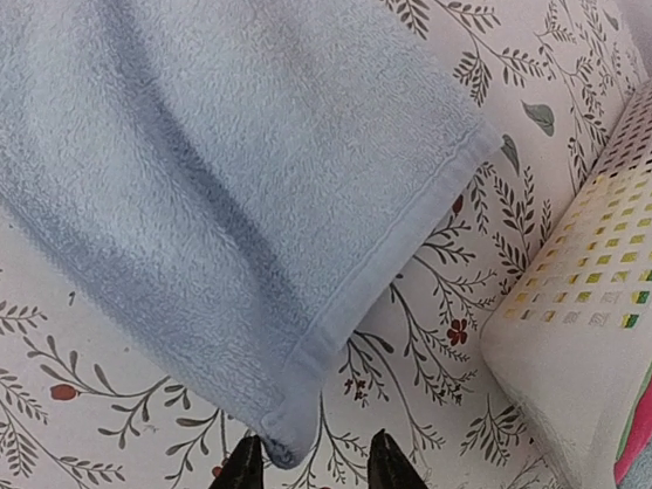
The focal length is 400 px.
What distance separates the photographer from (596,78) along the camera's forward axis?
22.8 centimetres

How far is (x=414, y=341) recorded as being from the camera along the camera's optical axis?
17.9cm

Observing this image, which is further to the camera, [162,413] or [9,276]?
[162,413]

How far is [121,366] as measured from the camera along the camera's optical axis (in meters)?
0.13

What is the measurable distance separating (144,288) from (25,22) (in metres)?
0.11

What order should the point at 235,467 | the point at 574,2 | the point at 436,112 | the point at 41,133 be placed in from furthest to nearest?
the point at 574,2
the point at 436,112
the point at 41,133
the point at 235,467

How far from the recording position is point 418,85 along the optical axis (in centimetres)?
16.1

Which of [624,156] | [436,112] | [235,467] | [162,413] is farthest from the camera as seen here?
[624,156]

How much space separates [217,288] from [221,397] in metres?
0.04

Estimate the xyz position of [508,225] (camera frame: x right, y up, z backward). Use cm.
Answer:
(9.7, 1.0, -19.7)

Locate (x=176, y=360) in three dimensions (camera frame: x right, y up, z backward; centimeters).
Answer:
(-5.3, -4.2, -13.2)

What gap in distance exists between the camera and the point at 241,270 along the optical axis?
13.9 cm

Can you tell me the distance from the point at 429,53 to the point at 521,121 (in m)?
0.07

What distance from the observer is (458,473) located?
0.666ft

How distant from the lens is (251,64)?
135mm

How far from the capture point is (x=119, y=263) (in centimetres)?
12.2

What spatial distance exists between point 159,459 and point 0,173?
12.7 centimetres

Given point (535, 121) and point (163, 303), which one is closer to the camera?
point (163, 303)

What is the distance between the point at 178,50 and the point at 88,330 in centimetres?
10.7

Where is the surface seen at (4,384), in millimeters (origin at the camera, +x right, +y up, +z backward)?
(-124, -54, -113)

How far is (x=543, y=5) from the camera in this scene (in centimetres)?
20.3

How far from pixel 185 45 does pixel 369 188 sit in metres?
0.09

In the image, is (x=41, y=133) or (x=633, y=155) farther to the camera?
(x=633, y=155)
